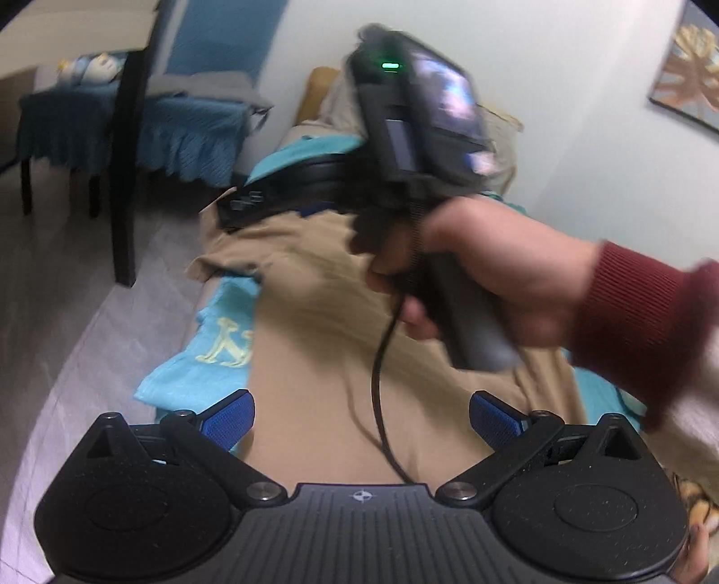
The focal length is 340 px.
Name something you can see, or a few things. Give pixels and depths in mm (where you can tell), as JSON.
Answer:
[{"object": "black table leg", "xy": [126, 171], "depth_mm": 514}, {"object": "cable", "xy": [376, 382]}, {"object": "tan garment", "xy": [341, 323], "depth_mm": 279}, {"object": "blue cover", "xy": [196, 133], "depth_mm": 708}, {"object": "dark red sleeve", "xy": [629, 323], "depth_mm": 120}]

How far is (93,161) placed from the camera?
65.9 cm

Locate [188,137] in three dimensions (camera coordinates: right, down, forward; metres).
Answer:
(-0.458, -0.462, 0.708)

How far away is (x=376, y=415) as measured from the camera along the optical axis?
0.22m

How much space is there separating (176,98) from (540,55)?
1303 millimetres

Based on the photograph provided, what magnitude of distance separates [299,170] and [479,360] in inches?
5.23

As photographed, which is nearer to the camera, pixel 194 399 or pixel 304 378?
pixel 194 399

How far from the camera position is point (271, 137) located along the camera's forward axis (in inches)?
43.84

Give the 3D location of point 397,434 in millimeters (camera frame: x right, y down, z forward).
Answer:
(25, 85, 225)

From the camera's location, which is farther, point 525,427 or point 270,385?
point 270,385

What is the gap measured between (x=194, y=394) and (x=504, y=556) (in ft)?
0.67

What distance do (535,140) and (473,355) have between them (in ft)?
4.63

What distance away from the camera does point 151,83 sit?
609mm

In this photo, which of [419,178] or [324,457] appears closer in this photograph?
[419,178]

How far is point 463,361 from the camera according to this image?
0.559 feet

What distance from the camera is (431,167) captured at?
0.13 m

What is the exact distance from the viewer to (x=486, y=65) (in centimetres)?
94.3

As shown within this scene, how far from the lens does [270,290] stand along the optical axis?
0.902ft
